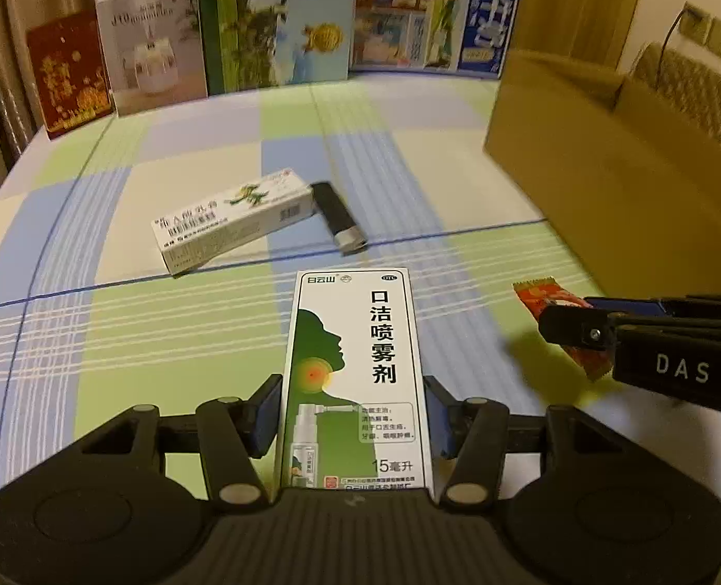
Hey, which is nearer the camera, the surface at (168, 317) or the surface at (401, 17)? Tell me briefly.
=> I'd say the surface at (168, 317).
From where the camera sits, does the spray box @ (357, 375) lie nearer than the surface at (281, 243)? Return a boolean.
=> True
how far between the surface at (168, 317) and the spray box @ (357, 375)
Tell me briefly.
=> Looks like 16.5 centimetres.
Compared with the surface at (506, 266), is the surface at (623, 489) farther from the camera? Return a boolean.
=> False
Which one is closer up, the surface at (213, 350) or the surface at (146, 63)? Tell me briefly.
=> I'd say the surface at (213, 350).
